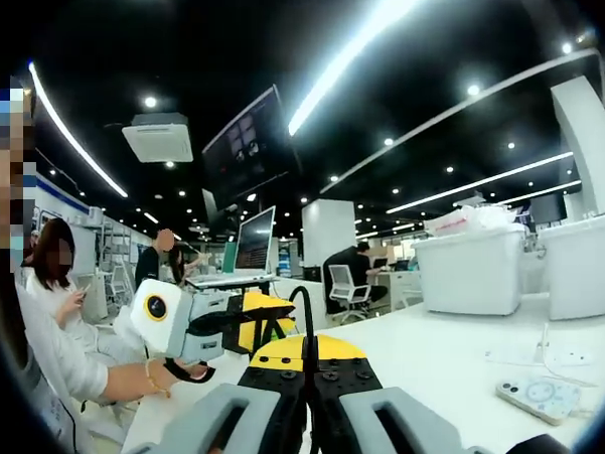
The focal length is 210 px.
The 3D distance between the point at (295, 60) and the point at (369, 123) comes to 157.4 centimeters.
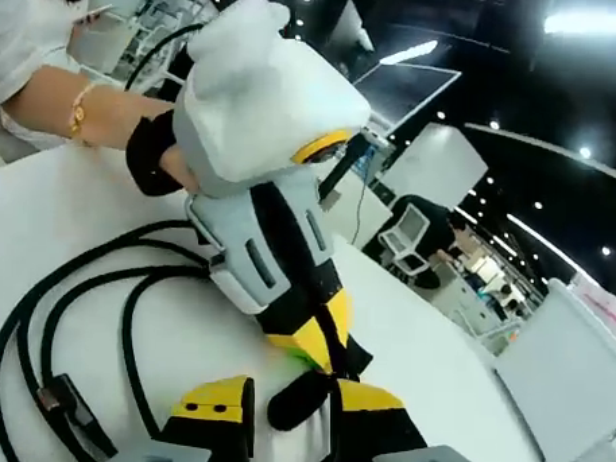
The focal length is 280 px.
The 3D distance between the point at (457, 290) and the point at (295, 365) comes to 297.1 centimeters.
